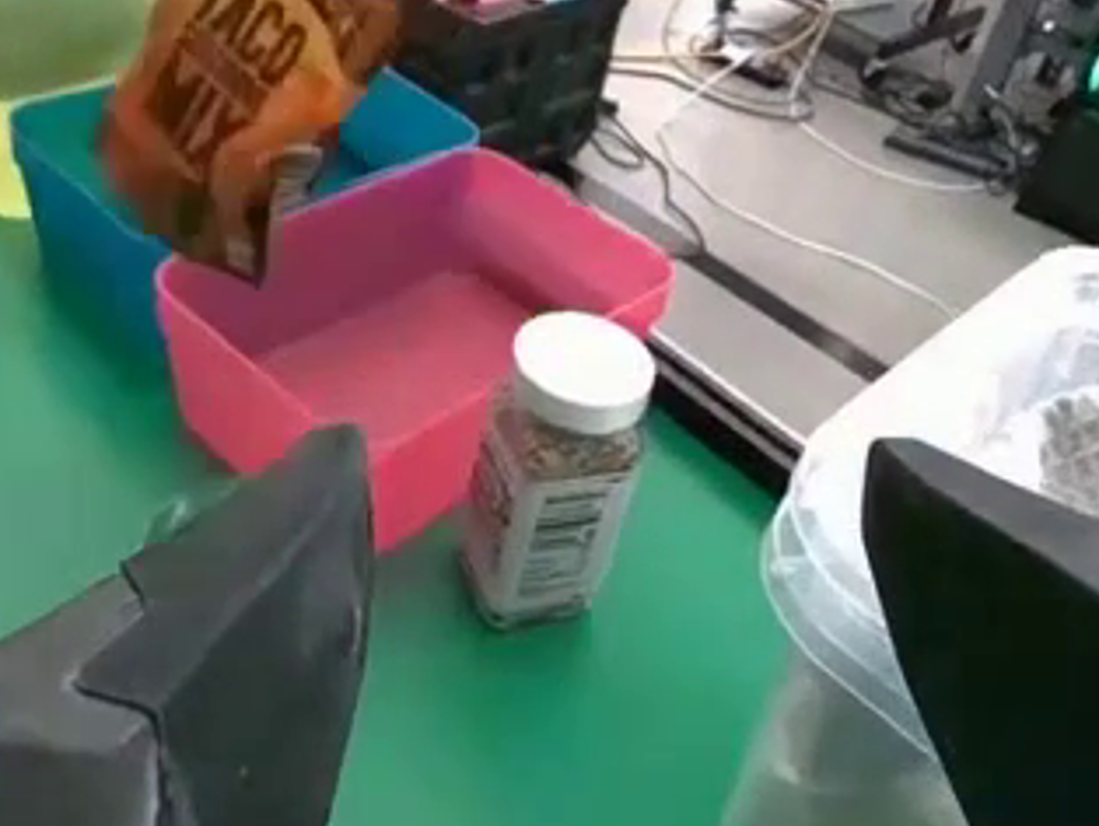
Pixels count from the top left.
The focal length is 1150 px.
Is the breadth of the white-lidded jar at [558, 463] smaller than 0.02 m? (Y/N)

N.

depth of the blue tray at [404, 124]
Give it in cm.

58.6 cm.

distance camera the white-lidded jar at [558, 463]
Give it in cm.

35.5 cm.

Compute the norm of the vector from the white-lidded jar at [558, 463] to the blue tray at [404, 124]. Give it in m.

0.278 m.

